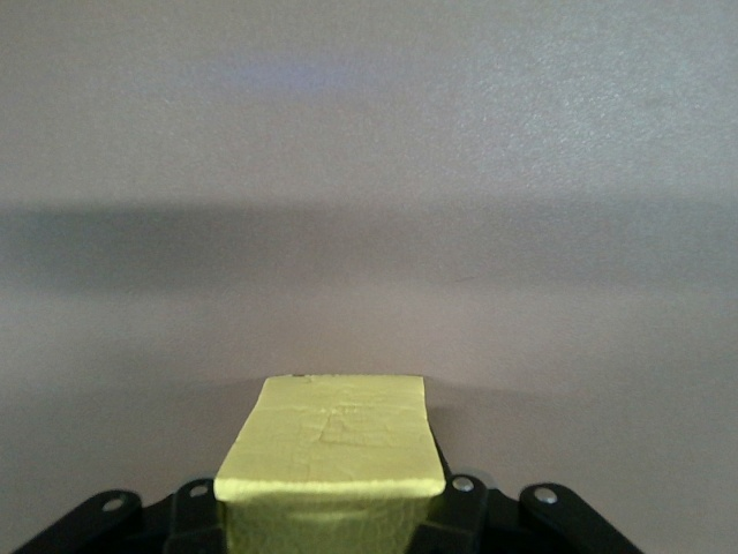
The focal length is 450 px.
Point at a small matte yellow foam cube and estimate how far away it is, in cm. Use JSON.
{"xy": [331, 470], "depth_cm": 11.3}
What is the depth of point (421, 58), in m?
0.139
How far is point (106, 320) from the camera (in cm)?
16.0
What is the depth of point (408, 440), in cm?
12.6
